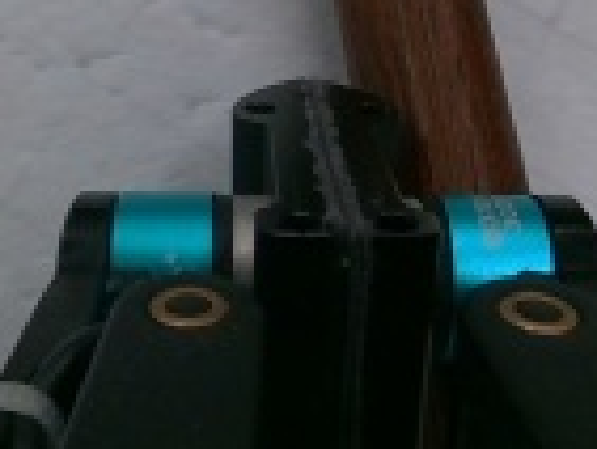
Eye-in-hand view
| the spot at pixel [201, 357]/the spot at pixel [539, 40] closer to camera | the spot at pixel [201, 357] |
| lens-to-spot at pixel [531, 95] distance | 12 centimeters |
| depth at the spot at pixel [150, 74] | 12 centimeters |
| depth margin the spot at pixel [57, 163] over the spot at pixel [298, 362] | 3 centimeters |
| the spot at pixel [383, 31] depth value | 10 centimeters |
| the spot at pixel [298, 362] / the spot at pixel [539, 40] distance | 7 centimeters |
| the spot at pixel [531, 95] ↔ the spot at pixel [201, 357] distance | 7 centimeters |
